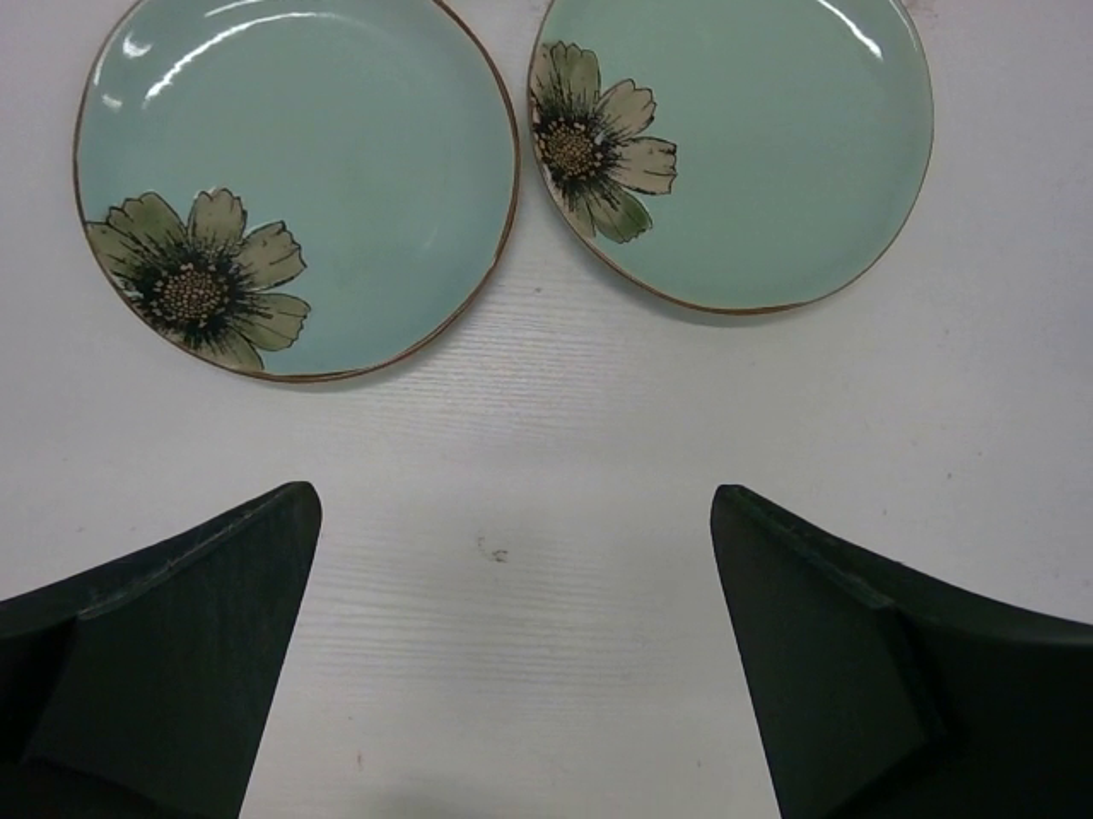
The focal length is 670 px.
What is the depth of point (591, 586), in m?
0.32
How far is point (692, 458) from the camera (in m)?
0.33
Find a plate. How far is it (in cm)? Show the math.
Pixel: (298, 166)
Edge pixels: (77, 190), (516, 190)
Apparent span = 516 − 77 = 439 px
Physical span ≈ 19.4 cm
Distance from the camera = focal length × physical span ÷ apparent span = 670 × 19.4 ÷ 439 = 29.6 cm
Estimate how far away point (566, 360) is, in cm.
32.2
